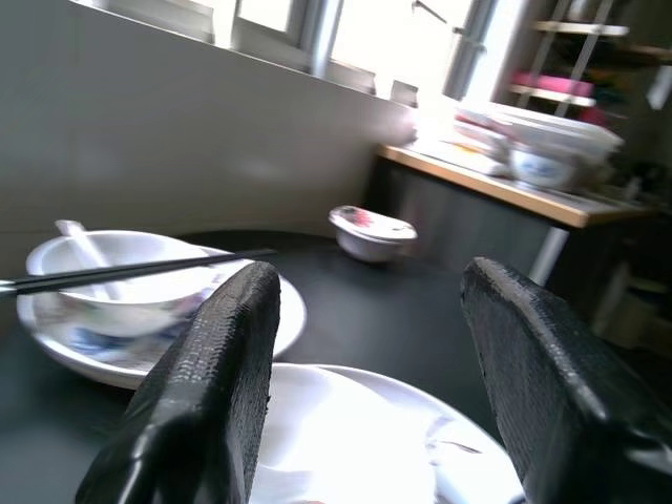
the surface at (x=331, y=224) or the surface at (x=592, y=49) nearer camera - The surface at (x=331, y=224).
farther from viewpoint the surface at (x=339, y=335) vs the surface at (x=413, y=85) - The surface at (x=413, y=85).
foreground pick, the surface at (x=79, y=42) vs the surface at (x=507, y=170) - The surface at (x=79, y=42).
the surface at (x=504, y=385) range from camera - 8 centimetres.
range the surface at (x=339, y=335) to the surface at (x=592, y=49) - 109 centimetres.
